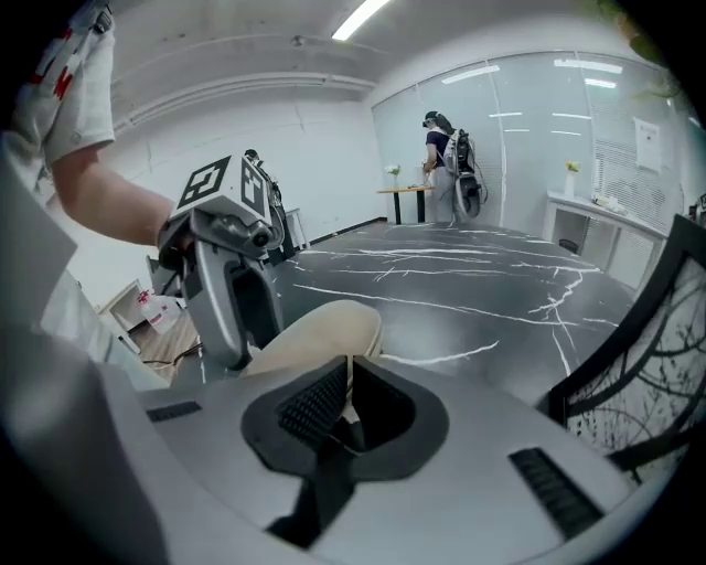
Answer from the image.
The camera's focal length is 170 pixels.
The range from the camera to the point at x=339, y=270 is 0.35 m.
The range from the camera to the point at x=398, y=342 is 0.17 m.
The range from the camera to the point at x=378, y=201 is 3.47 m.
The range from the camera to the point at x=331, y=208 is 3.08 m.
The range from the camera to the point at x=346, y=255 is 0.41 m.
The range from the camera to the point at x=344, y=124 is 2.51 m.
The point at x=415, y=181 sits 2.63 m from the camera.
